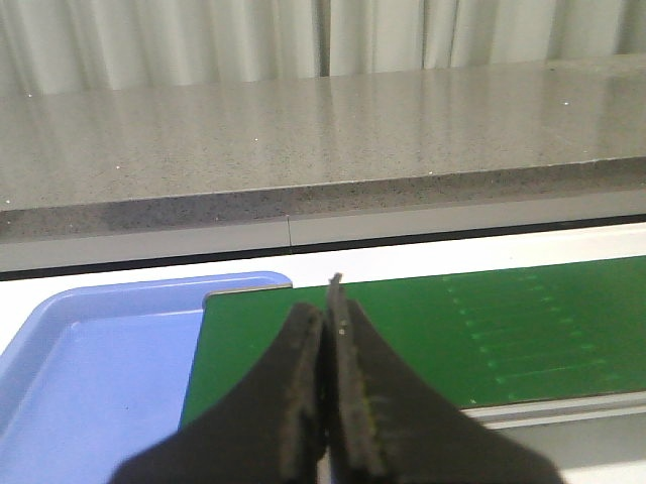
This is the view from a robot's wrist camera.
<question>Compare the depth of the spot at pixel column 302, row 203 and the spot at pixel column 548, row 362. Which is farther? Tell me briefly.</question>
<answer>Probably the spot at pixel column 302, row 203.</answer>
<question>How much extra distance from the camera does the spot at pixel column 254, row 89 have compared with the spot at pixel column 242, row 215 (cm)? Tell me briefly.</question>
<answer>By about 47.7 centimeters.</answer>
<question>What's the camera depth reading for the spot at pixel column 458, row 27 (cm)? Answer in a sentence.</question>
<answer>Its depth is about 113.7 centimeters.</answer>
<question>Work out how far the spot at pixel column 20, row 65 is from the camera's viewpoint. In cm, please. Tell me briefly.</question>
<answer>Maybe 108.7 centimeters.</answer>
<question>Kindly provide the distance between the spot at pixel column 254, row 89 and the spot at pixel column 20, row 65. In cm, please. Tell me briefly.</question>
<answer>About 51.1 centimeters.</answer>
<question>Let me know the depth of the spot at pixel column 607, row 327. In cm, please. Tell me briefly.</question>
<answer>Somewhere near 37.2 centimeters.</answer>
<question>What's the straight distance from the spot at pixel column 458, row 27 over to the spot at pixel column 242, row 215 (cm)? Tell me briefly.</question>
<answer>Roughly 80.2 centimeters in a straight line.</answer>
